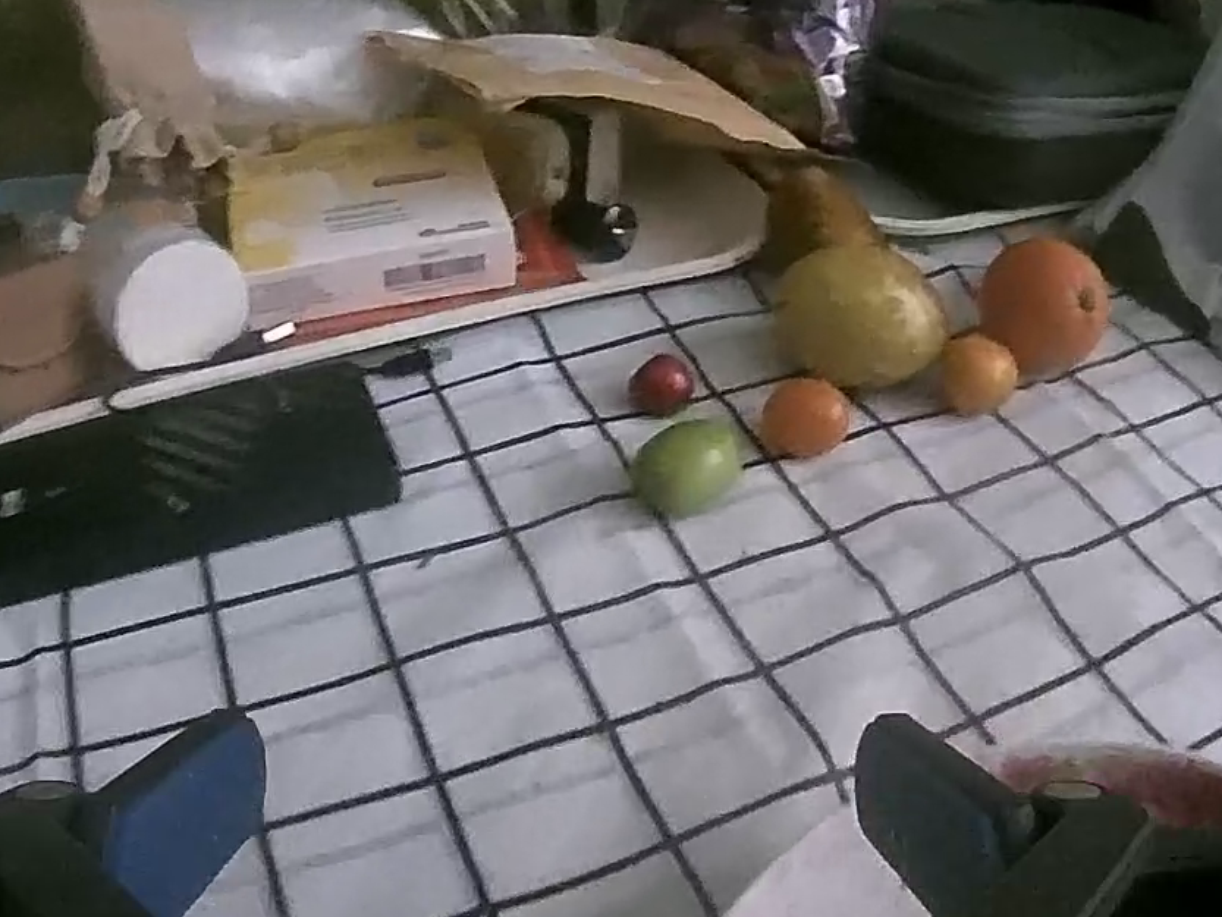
Q1. Is a leftward move in the image the correct choice for getting from the small orange fruit at (1037, 305) to the small green fruit at (687, 464)?
A1. Yes

Q2. Counting pixel rows from the top of the image, which of the small green fruit at (687, 464) or the small orange fruit at (1037, 305) has the lower row index?
A2. The small orange fruit

Q3. In a photo editor, should I drag the small orange fruit at (1037, 305) left or right to bring it horizontally closer to the small green fruit at (687, 464)?
A3. Left

Q4. If a horizontal line sweeps up the photo from its bottom edge, which would it touch first, the small green fruit at (687, 464) or the small orange fruit at (1037, 305)?
A4. The small green fruit

